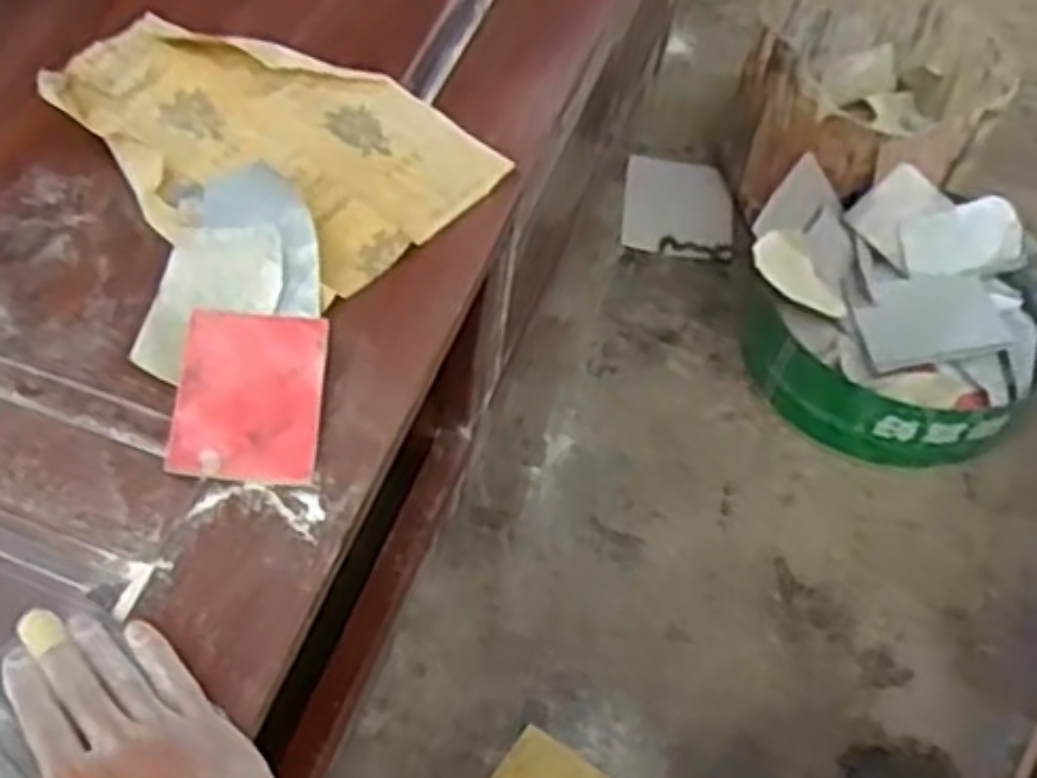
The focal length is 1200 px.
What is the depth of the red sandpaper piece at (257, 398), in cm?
62.8
